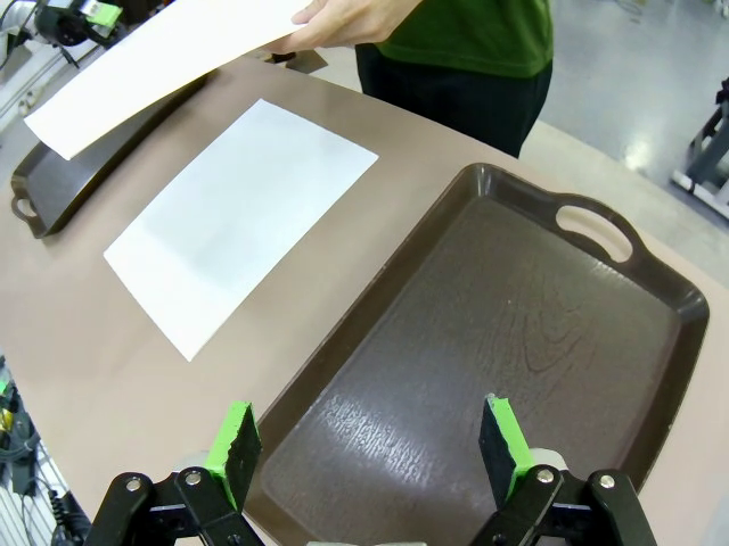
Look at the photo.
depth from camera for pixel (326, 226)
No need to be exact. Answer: 16 in, roughly.
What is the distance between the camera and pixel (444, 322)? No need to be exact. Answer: Looks like 14 in.
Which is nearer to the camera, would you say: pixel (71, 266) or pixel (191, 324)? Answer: That would be pixel (191, 324).
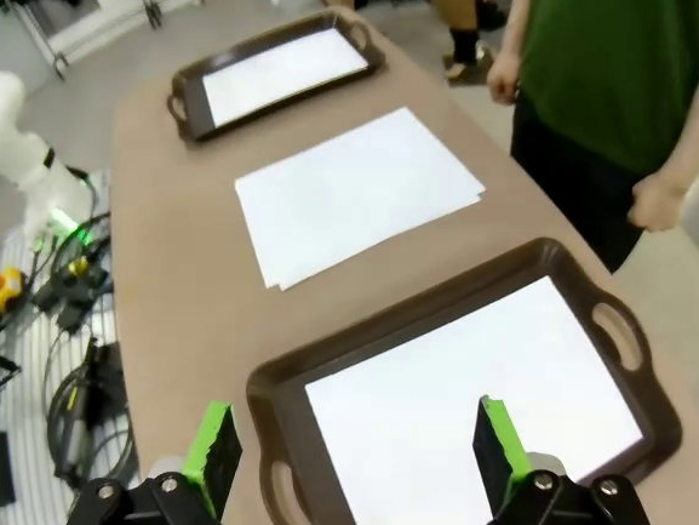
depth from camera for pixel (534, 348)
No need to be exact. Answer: 17 in, roughly.
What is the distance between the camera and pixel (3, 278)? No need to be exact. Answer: Looks like 30 in.
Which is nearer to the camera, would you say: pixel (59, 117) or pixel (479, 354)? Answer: That would be pixel (479, 354).
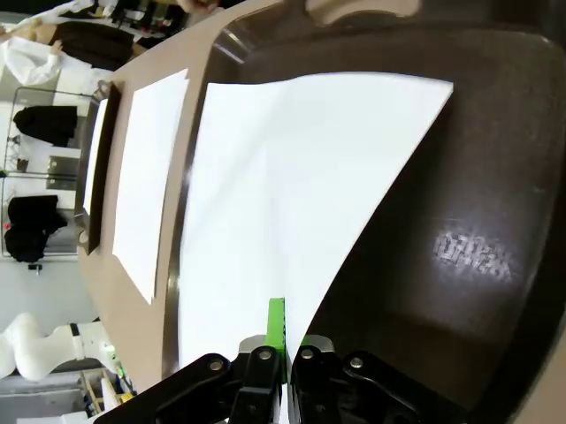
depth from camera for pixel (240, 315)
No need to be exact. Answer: 9 in, roughly.
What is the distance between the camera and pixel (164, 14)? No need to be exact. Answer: Looks like 94 in.
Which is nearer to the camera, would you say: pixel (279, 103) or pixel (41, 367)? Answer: That would be pixel (279, 103).
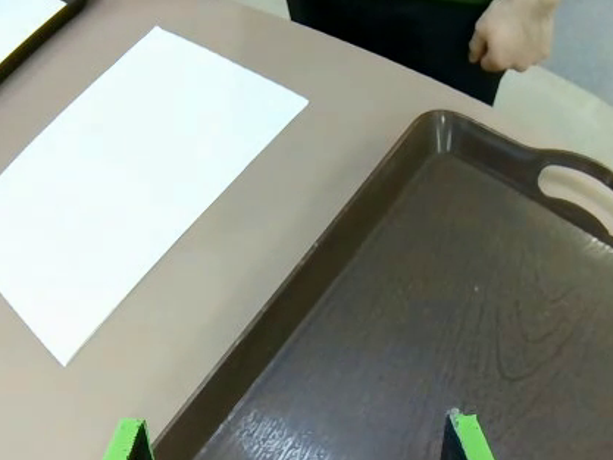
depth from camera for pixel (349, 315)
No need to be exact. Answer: 14 in, roughly.
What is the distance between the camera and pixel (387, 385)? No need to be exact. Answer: Looks like 13 in.
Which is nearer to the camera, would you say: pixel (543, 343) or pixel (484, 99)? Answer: That would be pixel (543, 343).
